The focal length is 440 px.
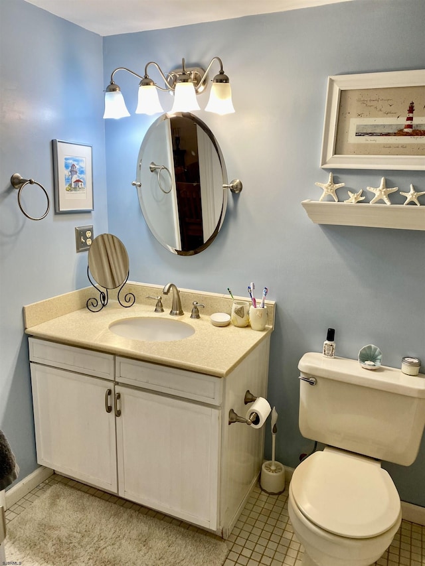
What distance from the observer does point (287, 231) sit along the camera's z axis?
1979 millimetres

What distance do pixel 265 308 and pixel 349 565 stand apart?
1.00 meters

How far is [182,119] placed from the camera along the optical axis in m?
2.07

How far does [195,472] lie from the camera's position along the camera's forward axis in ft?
5.74

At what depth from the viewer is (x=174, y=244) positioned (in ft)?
7.32

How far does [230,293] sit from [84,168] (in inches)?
37.4

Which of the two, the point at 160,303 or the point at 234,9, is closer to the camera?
the point at 234,9

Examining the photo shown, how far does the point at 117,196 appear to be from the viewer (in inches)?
92.4

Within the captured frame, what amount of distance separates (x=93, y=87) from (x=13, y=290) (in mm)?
1080

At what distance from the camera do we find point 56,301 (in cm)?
211

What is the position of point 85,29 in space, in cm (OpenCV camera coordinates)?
(-60, -121, 209)

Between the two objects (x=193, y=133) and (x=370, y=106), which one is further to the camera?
(x=193, y=133)

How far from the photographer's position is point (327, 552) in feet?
4.67

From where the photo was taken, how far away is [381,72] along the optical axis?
1680 mm

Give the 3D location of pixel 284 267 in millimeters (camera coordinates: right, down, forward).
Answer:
(330, -73, 2012)

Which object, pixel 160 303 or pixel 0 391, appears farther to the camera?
pixel 160 303

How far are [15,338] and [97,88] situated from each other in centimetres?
129

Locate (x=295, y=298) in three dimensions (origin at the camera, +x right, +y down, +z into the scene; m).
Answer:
(0.38, 0.07, 2.02)

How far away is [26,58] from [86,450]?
172 centimetres

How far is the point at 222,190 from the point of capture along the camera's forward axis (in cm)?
205

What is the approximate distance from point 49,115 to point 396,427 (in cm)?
198
